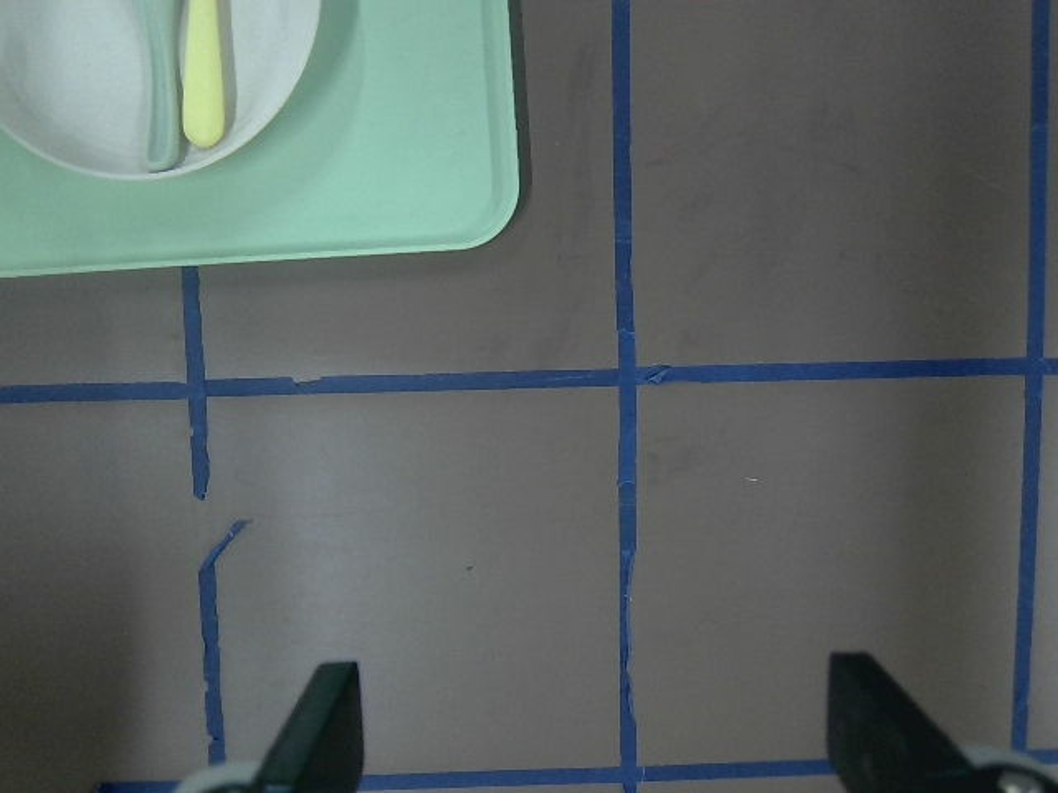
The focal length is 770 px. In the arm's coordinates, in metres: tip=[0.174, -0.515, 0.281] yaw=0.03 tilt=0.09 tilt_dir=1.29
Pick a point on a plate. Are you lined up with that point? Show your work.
Plate: pixel (75, 66)
Going straight down, the gripper lands at: (545, 489)
Offset right in the image ~ -0.251 m
Offset up in the image ~ 0.242 m
Image right, in the arm's axes = (cos(yaw), sin(yaw)) = (cos(0.03), sin(0.03)) = (1.000, 0.030)
Image up, in the arm's axes = (-sin(yaw), cos(yaw)) = (-0.030, 1.000)
Move = offset right * image right + offset up * image up = -0.251 * (1.000, 0.030) + 0.242 * (-0.030, 1.000) = (-0.258, 0.234) m
Target = tip + move = (0.174, -0.515) + (-0.258, 0.234) = (-0.084, -0.281) m
Distance to move = sqrt((-0.258)**2 + 0.234**2) = 0.348 m
Lined up (within 0.02 m)? 0.348 >= 0.02, so no
